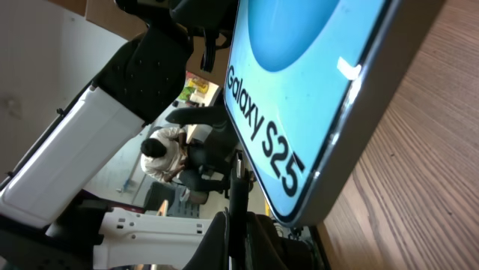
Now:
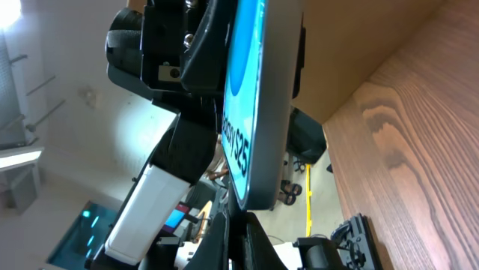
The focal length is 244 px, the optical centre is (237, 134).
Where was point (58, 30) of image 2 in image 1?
out of view
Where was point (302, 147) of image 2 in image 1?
hidden
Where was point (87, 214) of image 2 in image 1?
hidden
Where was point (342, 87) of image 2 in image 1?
hidden
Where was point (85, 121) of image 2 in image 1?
[11, 134]
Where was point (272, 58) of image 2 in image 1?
moved
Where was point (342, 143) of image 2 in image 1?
hidden
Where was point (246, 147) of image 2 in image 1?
moved
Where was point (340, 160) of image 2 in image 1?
hidden
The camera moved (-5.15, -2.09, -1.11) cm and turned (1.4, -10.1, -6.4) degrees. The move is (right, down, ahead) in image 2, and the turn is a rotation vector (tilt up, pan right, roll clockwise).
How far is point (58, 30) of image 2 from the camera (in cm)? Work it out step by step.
Match in image 1: out of view, so can't triangulate
Depth ≈ 258.8 cm
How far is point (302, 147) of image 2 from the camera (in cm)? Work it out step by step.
Match in image 1: hidden, so can't triangulate
Depth ≈ 145.8 cm
